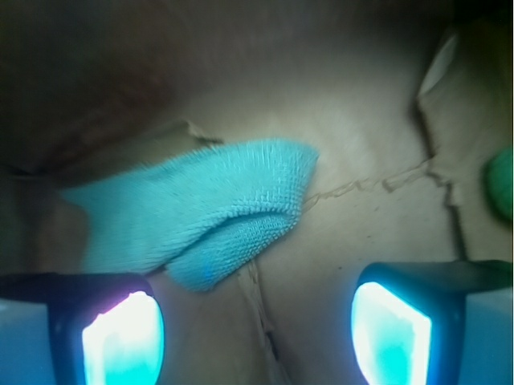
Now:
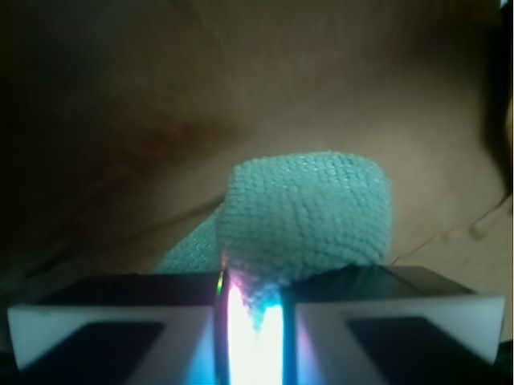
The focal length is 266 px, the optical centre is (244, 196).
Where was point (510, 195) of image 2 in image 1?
[429, 159]
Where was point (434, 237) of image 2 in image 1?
[352, 186]
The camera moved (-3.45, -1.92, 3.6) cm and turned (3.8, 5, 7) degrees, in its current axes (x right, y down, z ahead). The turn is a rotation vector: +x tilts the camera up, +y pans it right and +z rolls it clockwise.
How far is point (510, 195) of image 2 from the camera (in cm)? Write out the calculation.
Same point in image 1: (429, 159)
Lens distortion: too large to triangulate
Depth by eye ~ 10.1 cm
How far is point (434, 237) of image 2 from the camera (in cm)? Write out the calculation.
Same point in image 1: (352, 186)
Lens distortion: too large to triangulate
Depth by eye ~ 10.3 cm
